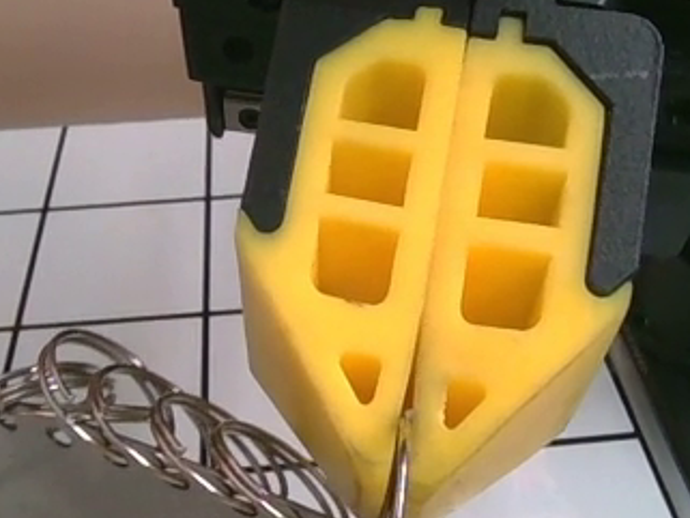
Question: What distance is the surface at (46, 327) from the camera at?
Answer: 17.4 inches.

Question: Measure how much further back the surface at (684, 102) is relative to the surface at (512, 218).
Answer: 1.4 inches.

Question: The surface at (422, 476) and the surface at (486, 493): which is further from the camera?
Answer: The surface at (486, 493).

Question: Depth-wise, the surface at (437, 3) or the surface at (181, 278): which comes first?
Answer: The surface at (437, 3).

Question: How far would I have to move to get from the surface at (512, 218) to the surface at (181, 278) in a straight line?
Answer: 14.7 inches.

